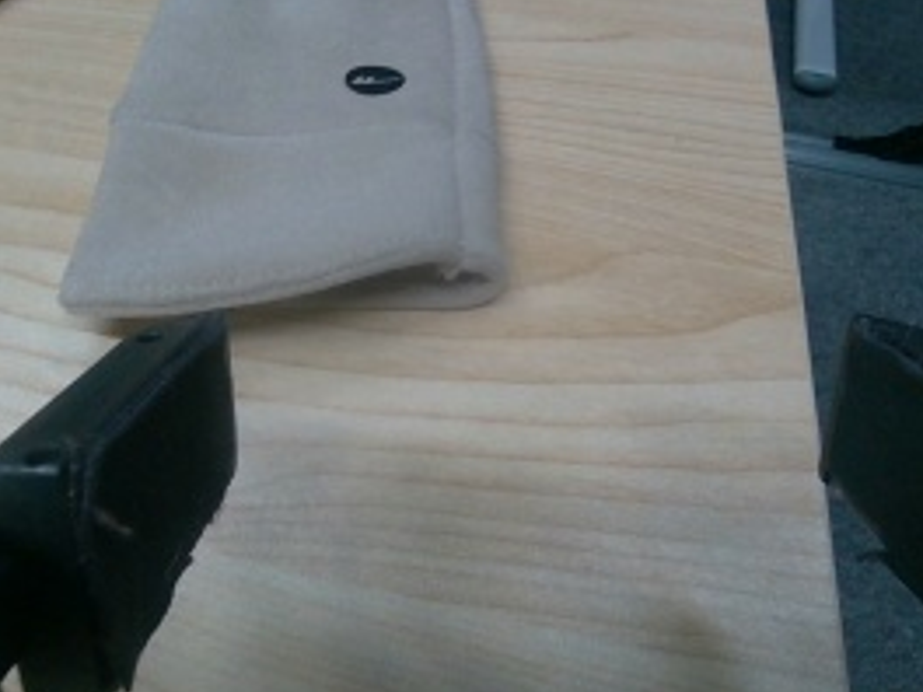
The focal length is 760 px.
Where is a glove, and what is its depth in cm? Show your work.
Position in the image: (298, 176)
Edges: (118, 111), (488, 100)
Apparent span = sqrt((488 - 118)**2 + (111 - 100)**2) = 370 px
Real span ~ 8.9 cm
Depth = focal length * real span / apparent span = 760 * 8.9 / 370 = 18.3 cm
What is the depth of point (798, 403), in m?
0.143
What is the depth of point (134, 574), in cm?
7.0
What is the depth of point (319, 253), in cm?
15.0
